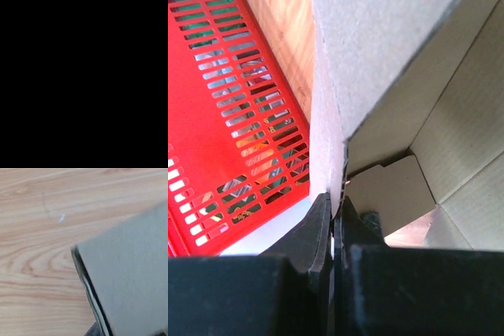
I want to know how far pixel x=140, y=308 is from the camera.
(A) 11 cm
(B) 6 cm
A
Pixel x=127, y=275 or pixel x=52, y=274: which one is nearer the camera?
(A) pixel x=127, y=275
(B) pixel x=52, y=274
A
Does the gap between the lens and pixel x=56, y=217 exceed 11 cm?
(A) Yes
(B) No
A
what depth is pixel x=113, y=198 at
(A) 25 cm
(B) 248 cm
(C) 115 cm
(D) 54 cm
A
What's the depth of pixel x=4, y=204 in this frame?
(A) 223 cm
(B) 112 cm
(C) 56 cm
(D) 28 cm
D
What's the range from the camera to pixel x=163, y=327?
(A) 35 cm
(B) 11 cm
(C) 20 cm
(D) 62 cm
B
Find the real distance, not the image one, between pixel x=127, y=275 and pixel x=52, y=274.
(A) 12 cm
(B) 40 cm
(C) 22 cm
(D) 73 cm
A
